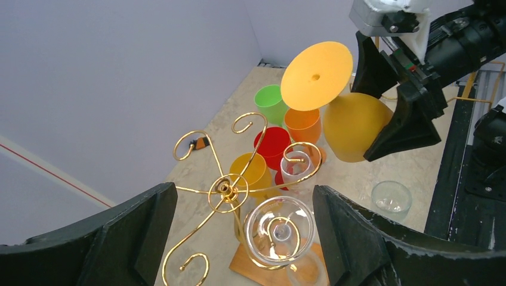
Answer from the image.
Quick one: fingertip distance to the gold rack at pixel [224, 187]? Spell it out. nineteen centimetres
